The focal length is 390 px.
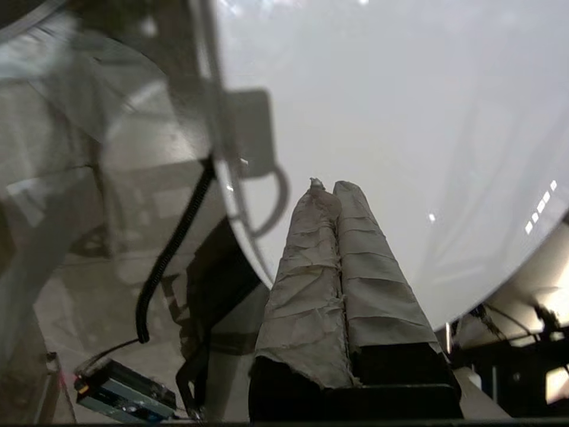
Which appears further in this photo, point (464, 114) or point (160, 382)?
point (160, 382)

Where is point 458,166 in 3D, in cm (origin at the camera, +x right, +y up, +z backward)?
(15.0, 4.0, -32.6)

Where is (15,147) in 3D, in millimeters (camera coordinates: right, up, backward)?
(-446, 110, -643)

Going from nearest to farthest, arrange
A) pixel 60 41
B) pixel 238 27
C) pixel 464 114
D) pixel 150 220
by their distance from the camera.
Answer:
pixel 238 27 → pixel 464 114 → pixel 60 41 → pixel 150 220

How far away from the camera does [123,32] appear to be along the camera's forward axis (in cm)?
61.0

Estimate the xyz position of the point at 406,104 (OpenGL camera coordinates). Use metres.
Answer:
(0.089, 0.079, -0.277)

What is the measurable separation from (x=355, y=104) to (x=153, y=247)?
24.78 inches

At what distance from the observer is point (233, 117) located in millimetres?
243

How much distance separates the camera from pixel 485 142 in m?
0.321

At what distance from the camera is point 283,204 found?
11.33 inches

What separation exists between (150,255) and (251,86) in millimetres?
636

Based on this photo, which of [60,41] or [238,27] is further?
[60,41]

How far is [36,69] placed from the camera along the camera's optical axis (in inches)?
23.33

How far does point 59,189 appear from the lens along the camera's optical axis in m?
0.691

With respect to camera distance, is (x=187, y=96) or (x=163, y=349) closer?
(x=187, y=96)

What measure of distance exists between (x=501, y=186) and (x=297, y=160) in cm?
21.4

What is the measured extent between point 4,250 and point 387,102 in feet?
2.271

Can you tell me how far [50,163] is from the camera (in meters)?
0.670

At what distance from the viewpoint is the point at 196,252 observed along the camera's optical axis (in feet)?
2.680

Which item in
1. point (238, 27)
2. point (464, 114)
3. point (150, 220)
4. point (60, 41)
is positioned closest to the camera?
point (238, 27)

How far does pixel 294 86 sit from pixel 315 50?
2.5 centimetres

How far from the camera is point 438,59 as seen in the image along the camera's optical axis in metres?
0.267

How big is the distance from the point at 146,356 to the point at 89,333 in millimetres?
138
